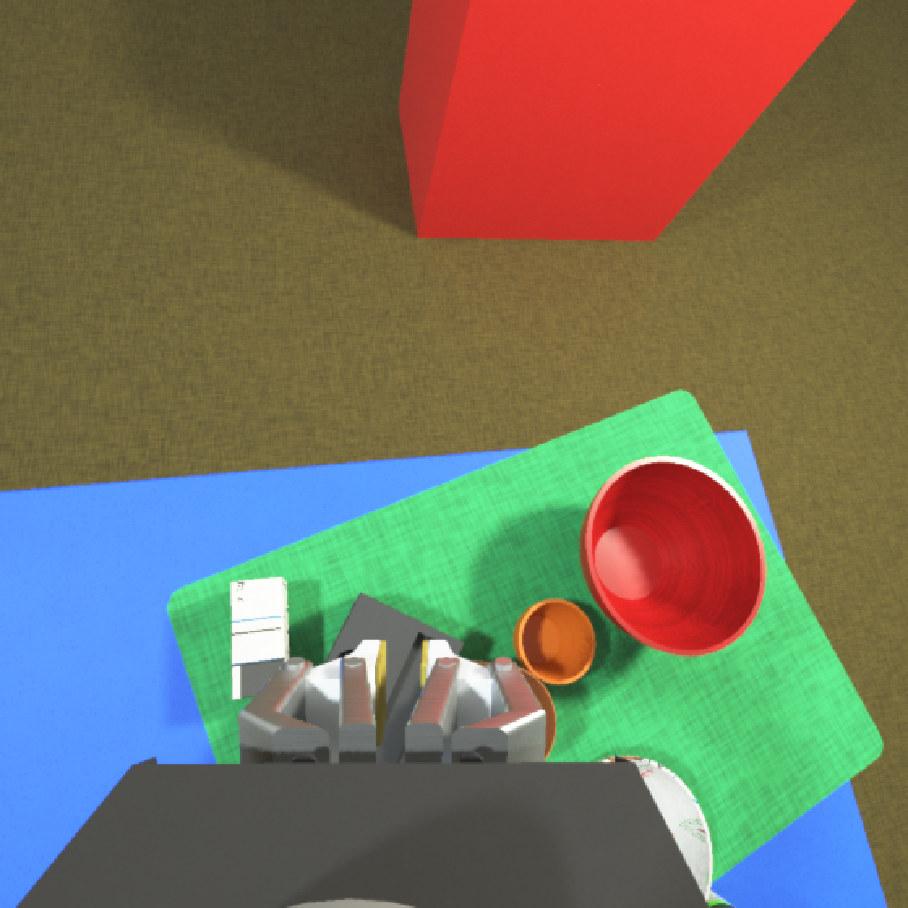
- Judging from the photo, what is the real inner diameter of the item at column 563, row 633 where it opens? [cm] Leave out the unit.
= 6.5
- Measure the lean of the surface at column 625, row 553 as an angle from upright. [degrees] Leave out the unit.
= 90
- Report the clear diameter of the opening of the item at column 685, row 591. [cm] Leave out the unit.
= 16.7
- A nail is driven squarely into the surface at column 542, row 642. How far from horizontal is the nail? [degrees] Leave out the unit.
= 90
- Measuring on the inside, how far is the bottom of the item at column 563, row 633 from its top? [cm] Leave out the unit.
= 4.9
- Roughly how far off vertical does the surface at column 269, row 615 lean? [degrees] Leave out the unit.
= 90
